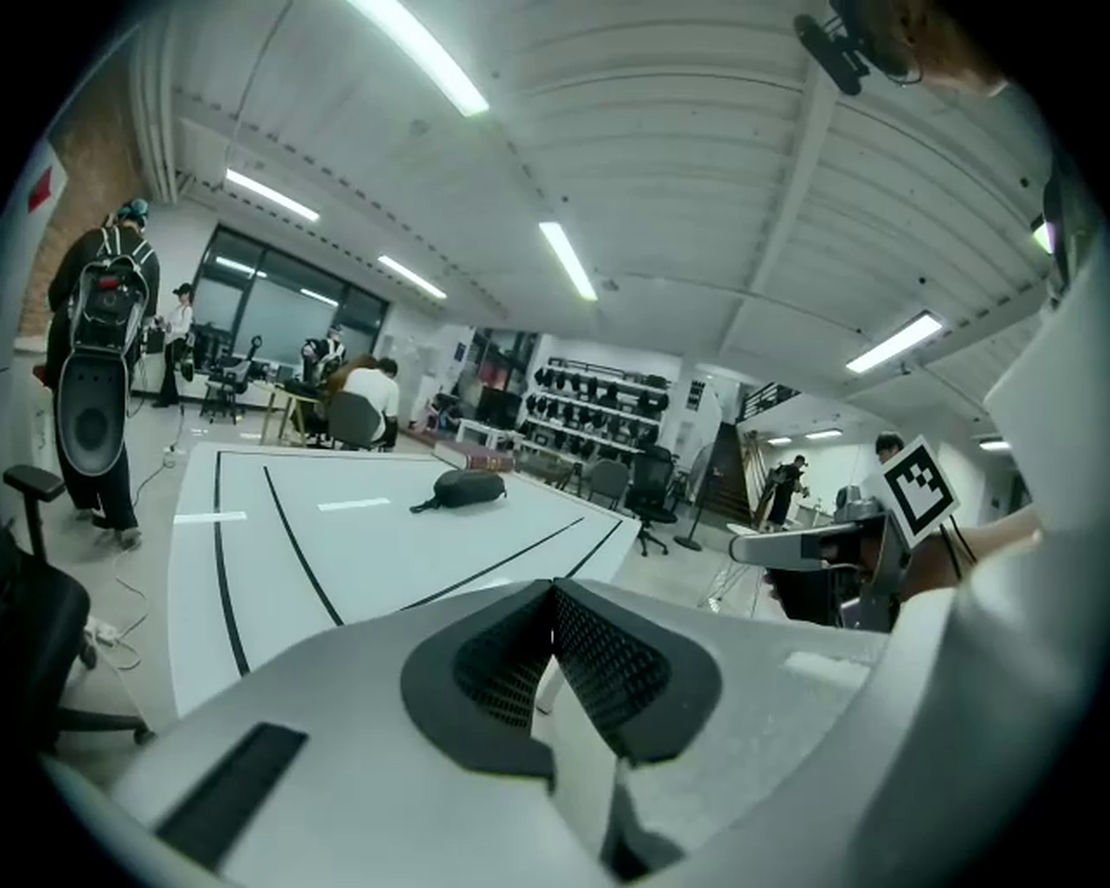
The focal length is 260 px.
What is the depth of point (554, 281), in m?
3.224
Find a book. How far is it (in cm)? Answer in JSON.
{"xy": [463, 455], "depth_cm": 68.5}
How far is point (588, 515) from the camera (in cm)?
63.6
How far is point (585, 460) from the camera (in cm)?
363.5
